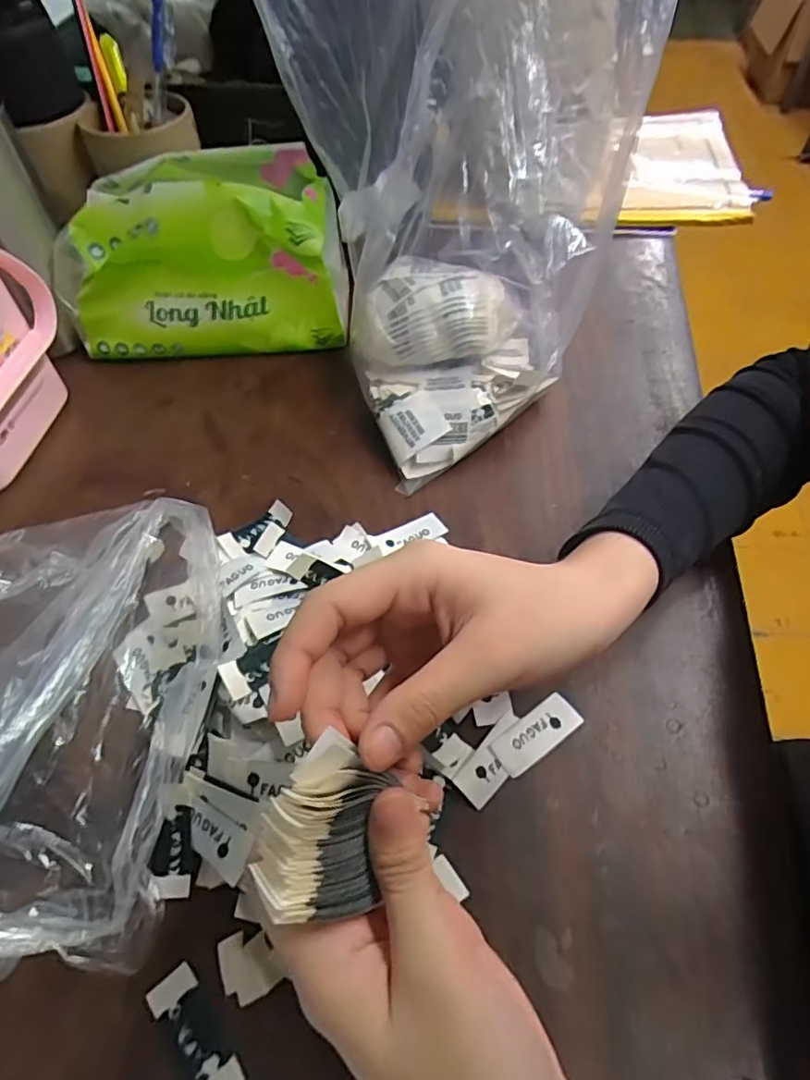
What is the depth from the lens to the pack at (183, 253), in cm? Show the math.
Edges: (52, 269), (348, 269)
Real size across the line of sight: about 21.7 cm
Size in pixels = 348 - 52 = 296 px
Focal length: about 590 px
Distance from the camera = focal length * real size / size in pixels = 590 * 21.7 / 296 = 43.3 cm
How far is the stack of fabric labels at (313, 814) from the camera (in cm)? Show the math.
Edges: (327, 730), (327, 923)
Real size across the line of sight: about 6.1 cm
Size in pixels = 923 - 730 = 193 px
Distance from the camera = focal length * real size / size in pixels = 590 * 6.1 / 193 = 18.6 cm
